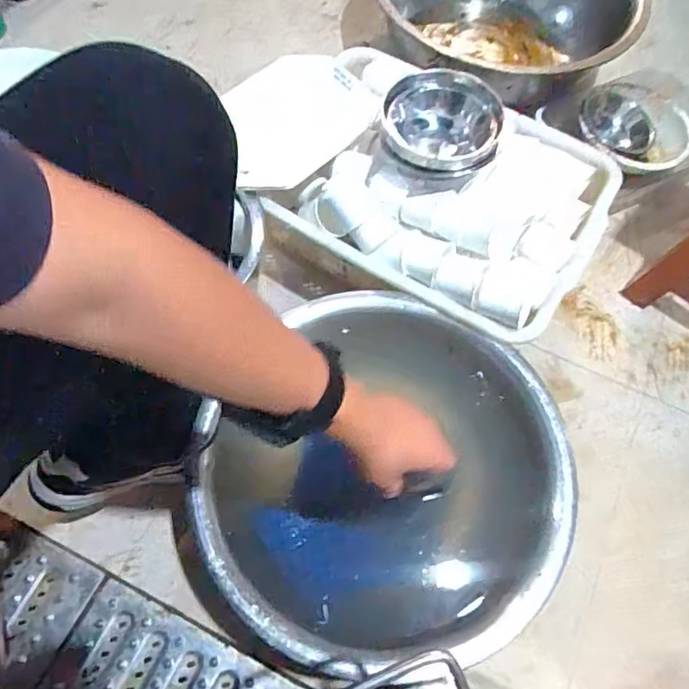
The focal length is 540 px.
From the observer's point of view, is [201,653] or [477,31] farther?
[477,31]

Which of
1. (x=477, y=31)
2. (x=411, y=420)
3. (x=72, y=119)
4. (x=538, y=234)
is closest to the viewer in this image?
(x=72, y=119)

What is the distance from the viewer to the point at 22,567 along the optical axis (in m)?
0.743

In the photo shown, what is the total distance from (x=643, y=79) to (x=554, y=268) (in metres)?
0.639

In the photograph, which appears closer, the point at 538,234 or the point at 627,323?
the point at 538,234

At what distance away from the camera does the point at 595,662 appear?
74.0 cm

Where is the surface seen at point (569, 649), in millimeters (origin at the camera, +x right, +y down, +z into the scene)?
(308, 417, 744)

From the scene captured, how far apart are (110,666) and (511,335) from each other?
0.683 m

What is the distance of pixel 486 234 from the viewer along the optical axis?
0.786m

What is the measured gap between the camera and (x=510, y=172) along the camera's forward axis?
0.842 meters

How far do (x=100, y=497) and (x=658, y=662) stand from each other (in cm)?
77.4

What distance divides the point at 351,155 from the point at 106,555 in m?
0.673

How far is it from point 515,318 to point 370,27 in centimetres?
93.1

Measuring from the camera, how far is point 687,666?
28.99 inches

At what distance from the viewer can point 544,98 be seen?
1.067m

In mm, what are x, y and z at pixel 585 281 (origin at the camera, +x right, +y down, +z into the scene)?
(434, -113, 980)

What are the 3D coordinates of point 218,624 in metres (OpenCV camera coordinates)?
(-0.168, 0.375, 0.728)

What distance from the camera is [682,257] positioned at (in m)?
0.869

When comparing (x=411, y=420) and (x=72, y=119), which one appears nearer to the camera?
(x=72, y=119)

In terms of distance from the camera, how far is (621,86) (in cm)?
109.3

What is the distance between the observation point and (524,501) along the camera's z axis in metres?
0.654

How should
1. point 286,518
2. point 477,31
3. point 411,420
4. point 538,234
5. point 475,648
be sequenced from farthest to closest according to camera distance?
point 477,31 > point 538,234 > point 286,518 > point 475,648 > point 411,420

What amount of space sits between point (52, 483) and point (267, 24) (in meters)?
1.114
